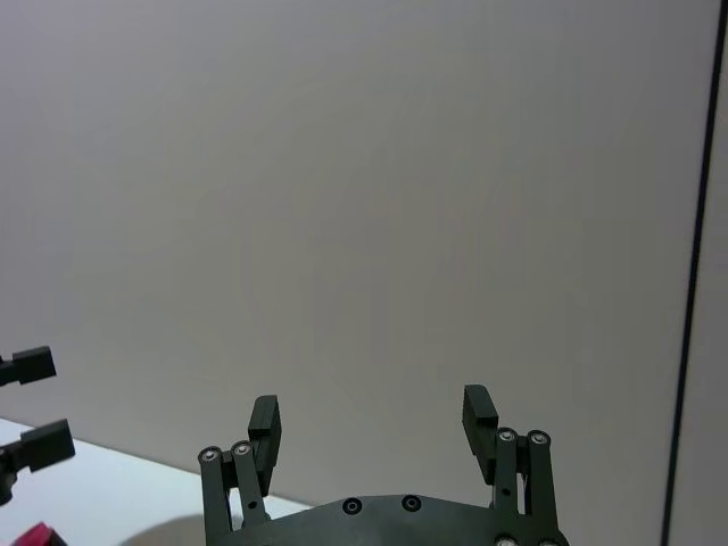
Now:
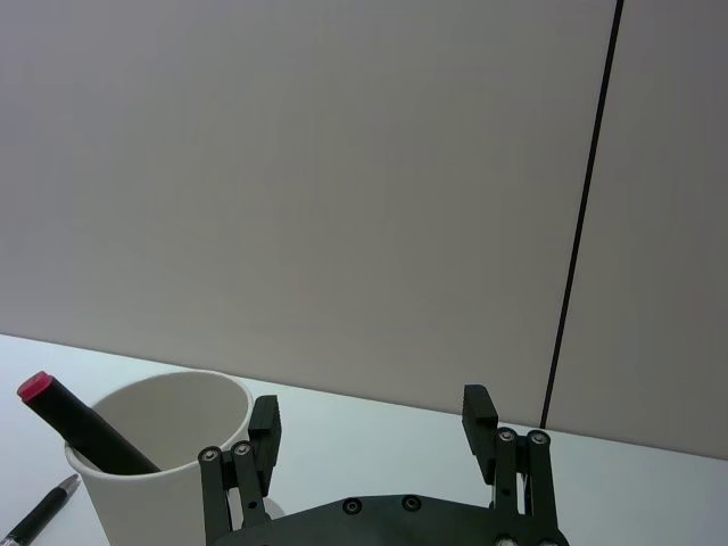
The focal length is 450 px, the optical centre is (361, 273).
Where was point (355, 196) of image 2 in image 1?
[416, 303]
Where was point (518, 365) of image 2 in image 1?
[619, 513]
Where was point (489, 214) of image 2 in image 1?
[573, 326]
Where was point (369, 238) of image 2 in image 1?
[431, 349]
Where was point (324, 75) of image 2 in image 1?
[385, 179]
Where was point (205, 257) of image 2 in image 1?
[255, 363]
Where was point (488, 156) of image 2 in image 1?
[569, 261]
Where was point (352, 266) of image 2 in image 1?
[412, 380]
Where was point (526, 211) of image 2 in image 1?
[618, 323]
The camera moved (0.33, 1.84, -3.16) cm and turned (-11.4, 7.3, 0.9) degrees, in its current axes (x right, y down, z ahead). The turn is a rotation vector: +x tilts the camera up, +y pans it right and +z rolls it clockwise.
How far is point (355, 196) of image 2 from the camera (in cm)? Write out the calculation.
Match in image 1: (416, 303)
Lens distortion: small
Without the rotation = (416, 303) rotated by (11.4, -7.3, -0.9) degrees = (358, 213)
Disparity in y = 213 − 196 = 17 px
Pixels from centre = 213 − 273 = -60 px
Depth = (focal length × move down − pixels from centre × move ahead) / disparity = (450 × 1.84 − (-60) × (-3.16)) / 17 = (828 − 189.6) / 17 = 638.4 / 17 = 37.6 cm
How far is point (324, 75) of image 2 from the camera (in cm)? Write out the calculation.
Match in image 1: (385, 179)
Lens distortion: small
Without the rotation = (385, 179) rotated by (11.4, -7.3, -0.9) degrees = (325, 80)
Disparity in y = 80 − 75 = 5 px, too small to triangulate
Depth ≈ 33.7 cm
